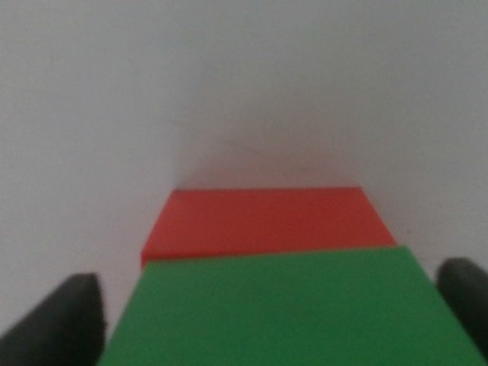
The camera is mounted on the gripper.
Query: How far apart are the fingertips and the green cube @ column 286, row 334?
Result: 2.8 cm
